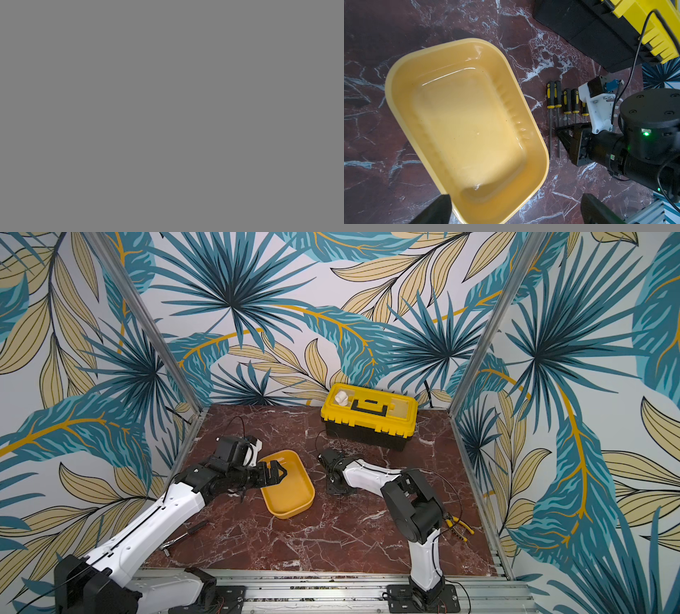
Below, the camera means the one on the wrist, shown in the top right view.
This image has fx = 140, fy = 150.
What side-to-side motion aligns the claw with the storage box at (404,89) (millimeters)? left 155 mm
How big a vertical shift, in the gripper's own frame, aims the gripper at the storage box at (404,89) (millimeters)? up 39 mm
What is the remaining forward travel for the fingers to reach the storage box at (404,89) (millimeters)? ~129 mm
